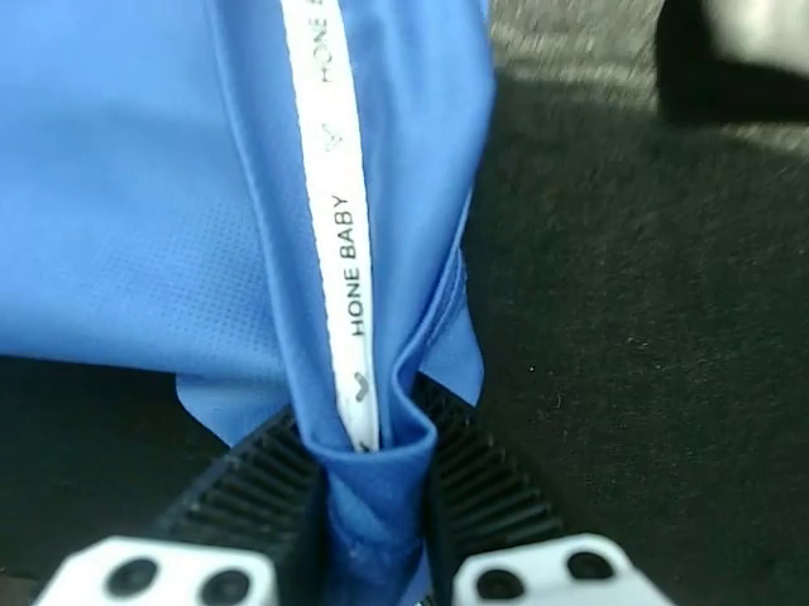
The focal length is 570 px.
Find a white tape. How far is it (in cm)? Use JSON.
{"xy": [331, 190], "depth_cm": 11.7}
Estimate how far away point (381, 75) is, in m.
0.12
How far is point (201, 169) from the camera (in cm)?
14.8
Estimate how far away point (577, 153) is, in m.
0.18
